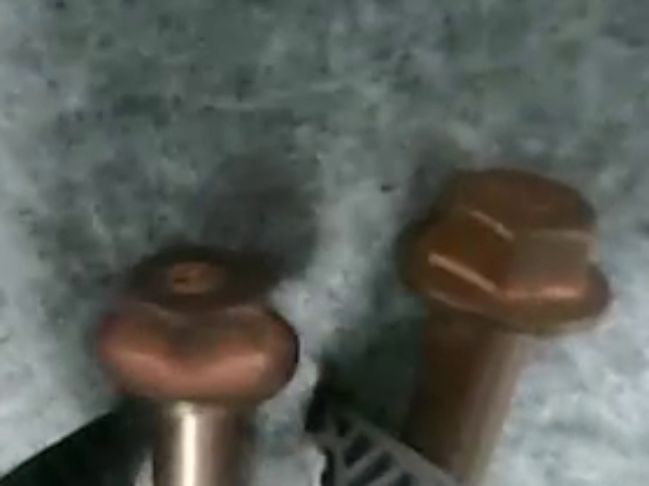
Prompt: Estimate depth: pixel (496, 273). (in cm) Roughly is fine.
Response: Roughly 10 centimetres from the viewpoint.

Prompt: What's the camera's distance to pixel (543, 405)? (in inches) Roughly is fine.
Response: It's roughly 5 inches from the lens.

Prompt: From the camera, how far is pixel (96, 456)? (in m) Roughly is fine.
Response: About 0.11 metres.

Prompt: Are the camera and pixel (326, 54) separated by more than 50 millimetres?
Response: Yes

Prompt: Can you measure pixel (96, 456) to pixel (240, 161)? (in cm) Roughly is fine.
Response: Around 4 centimetres.

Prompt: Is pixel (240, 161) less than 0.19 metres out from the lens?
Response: Yes

